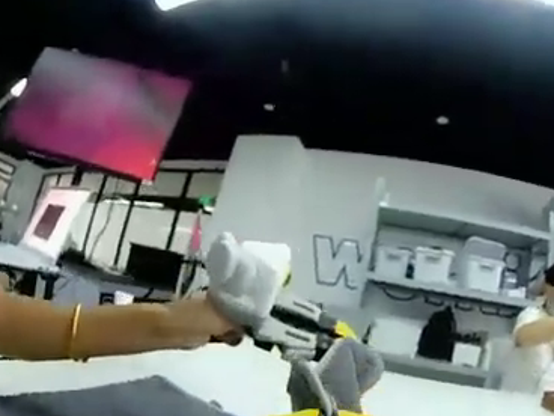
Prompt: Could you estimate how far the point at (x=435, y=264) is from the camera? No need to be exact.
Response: Around 83 in.

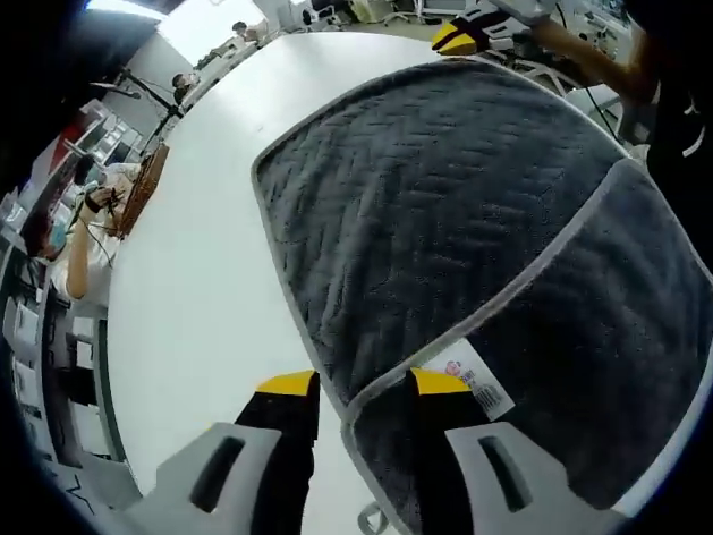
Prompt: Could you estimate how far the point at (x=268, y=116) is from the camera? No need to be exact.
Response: Around 13 in.

